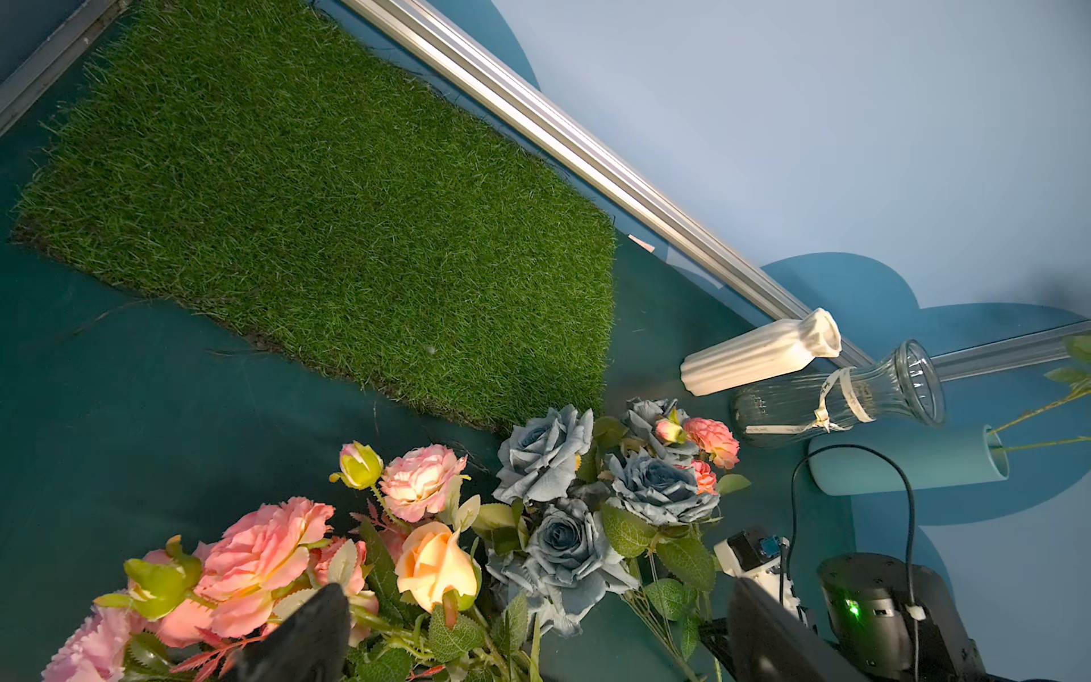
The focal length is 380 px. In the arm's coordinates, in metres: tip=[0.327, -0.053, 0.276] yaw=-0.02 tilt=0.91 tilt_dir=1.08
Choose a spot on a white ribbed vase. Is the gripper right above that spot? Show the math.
White ribbed vase: pixel (778, 349)
Going straight down, the gripper lands at: (386, 533)
Error right in the image ≈ 0.381 m
Error up in the image ≈ 0.170 m
Image right, in the arm's axes = (cos(yaw), sin(yaw)) = (cos(-0.02), sin(-0.02)) = (1.000, -0.020)
Image up, in the arm's axes = (-sin(yaw), cos(yaw)) = (0.020, 1.000)
Move = error right * image right + error up * image up = 0.381 * (1.000, -0.020) + 0.170 * (0.020, 1.000) = (0.384, 0.162) m
Target = tip + move = (0.327, -0.053) + (0.384, 0.162) = (0.711, 0.109) m
Distance to move = sqrt(0.384^2 + 0.162^2) = 0.417 m
Lined up (within 0.02 m)? 0.417 >= 0.02, so no
